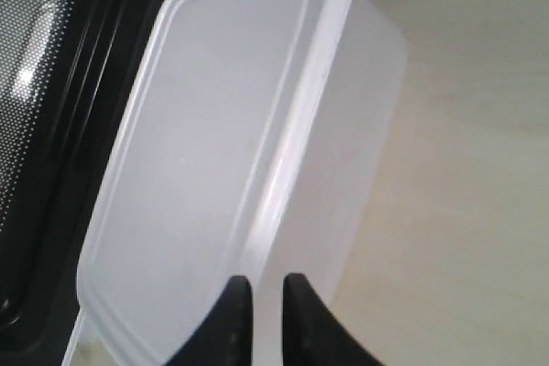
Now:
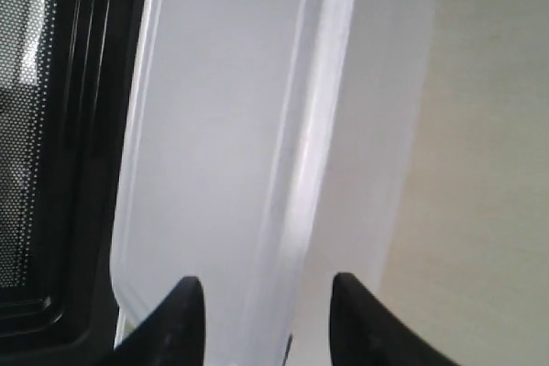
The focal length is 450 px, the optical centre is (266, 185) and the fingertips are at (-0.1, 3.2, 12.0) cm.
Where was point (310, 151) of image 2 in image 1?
[283, 167]
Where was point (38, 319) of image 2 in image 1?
out of view
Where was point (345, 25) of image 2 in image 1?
[326, 67]
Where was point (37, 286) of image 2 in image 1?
out of view
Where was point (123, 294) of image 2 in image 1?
[85, 294]
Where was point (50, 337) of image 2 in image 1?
[4, 341]
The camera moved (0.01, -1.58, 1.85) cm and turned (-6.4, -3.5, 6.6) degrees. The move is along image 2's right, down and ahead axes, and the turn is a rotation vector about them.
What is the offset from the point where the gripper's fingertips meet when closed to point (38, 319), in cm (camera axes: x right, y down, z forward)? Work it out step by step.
In image 1: out of view, so can't triangulate
Depth by eye: about 32.4 cm
Right of the camera: about -16.2 cm
Down from the camera: about 9.5 cm
Offset = (right, down, depth) - fingertips = (-16.2, 9.5, 32.4) - (-0.1, 3.2, 12.0) = (-16.1, 6.3, 20.4) cm
Between the fingers? no
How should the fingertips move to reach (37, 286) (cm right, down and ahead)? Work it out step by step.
In image 1: out of view, so can't triangulate
Depth by eye: about 32.4 cm
Right of the camera: about -16.3 cm
Down from the camera: about 7.2 cm
Offset = (right, down, depth) - fingertips = (-16.3, 7.2, 32.4) - (-0.1, 3.2, 12.0) = (-16.2, 4.0, 20.4) cm
Between the fingers? no
